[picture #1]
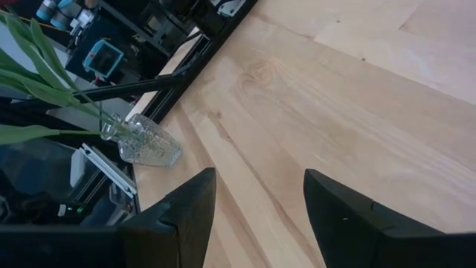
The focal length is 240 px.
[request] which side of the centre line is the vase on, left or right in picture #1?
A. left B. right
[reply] A
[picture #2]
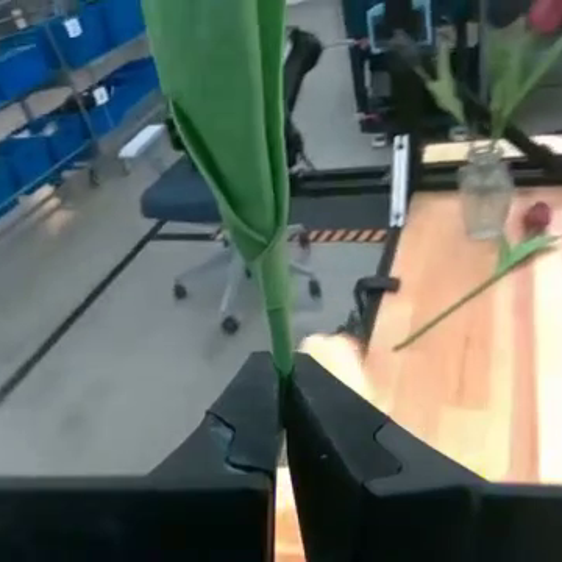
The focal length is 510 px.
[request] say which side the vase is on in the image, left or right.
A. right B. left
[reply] A
